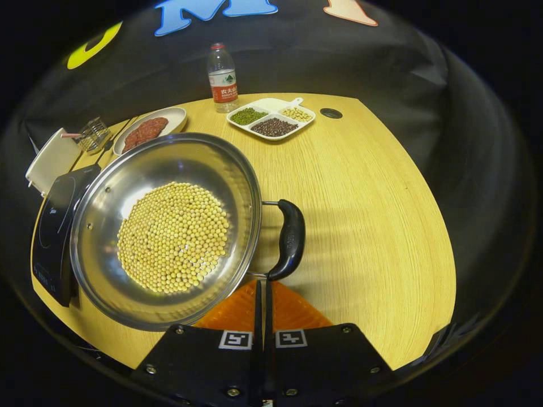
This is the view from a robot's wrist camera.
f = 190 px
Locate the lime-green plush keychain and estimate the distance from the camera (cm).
Can't see any lime-green plush keychain
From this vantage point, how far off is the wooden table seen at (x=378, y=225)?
Approx. 21.4 centimetres
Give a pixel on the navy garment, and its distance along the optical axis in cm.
Can't see any navy garment
